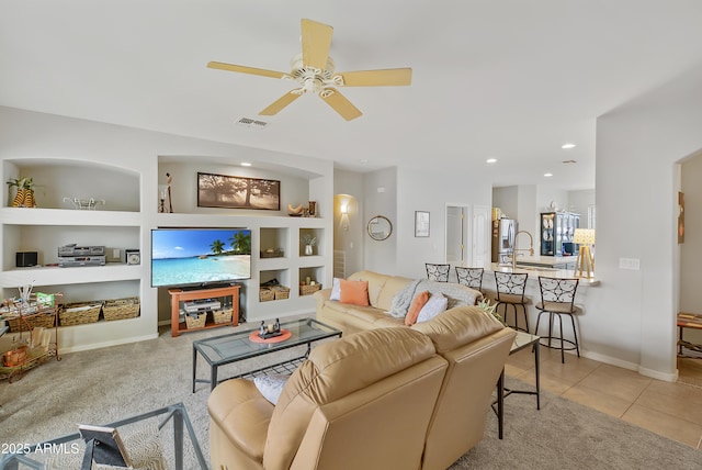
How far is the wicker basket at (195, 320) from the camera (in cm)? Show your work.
Edges: (185, 320), (206, 320)
Physical span ≈ 30.1 cm
Span in the image = 206 - 185 = 21 px
Focal length ≈ 320 px
Depth = focal length · physical span / span in the image = 320 · 30.1 / 21 = 458.7 cm
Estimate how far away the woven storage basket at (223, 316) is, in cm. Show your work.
Edges: (212, 316), (232, 316)
Physical span ≈ 29.9 cm
Span in the image = 232 - 212 = 20 px
Depth = focal length · physical span / span in the image = 320 · 29.9 / 20 = 478.4 cm
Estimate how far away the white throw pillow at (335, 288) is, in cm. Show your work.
Edges: (337, 277), (334, 300)
Physical span ≈ 32.4 cm
Span in the image = √((337 - 334)² + (300 - 277)²) = 23 px
Depth = focal length · physical span / span in the image = 320 · 32.4 / 23 = 450.8 cm
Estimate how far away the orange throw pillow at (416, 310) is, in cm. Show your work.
Edges: (425, 291), (406, 325)
Physical span ≈ 44.0 cm
Span in the image = √((425 - 406)² + (325 - 291)²) = 39 px
Depth = focal length · physical span / span in the image = 320 · 44.0 / 39 = 361.0 cm
